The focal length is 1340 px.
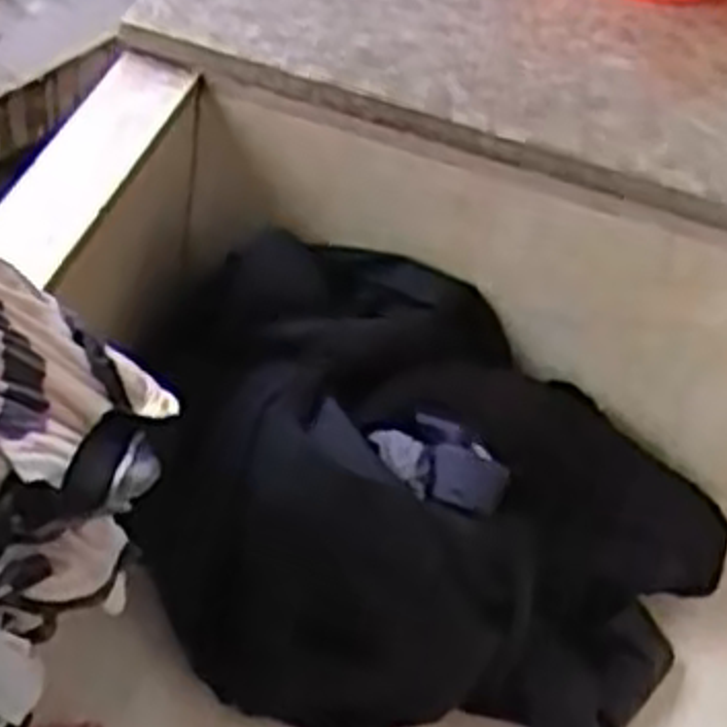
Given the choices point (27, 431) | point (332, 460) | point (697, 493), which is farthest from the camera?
point (697, 493)

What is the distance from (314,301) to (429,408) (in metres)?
0.088

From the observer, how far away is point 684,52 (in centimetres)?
82.2

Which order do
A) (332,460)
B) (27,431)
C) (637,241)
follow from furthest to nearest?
(637,241)
(332,460)
(27,431)

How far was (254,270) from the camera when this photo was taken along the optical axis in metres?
0.739

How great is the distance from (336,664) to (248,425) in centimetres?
13.0

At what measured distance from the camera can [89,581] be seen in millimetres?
541

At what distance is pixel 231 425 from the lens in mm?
683

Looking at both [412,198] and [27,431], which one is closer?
[27,431]

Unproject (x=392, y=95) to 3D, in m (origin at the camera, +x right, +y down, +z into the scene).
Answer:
(0.015, -0.143, 0.717)

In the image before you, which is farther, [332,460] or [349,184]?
[349,184]

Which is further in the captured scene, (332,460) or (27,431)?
(332,460)

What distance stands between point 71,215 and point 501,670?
34.4 cm

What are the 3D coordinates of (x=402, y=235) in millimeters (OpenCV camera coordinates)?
(22, -74, 773)

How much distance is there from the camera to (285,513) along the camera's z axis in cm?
65.8

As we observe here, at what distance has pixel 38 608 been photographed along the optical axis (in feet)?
1.737

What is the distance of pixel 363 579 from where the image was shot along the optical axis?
653mm

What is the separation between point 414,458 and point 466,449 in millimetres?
27

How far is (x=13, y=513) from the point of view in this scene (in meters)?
0.492

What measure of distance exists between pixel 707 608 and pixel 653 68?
0.323 meters

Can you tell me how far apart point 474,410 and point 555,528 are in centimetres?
7.6

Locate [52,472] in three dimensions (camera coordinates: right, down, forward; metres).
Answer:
(-0.119, 0.042, 0.505)

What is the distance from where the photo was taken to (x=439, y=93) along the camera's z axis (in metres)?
0.735
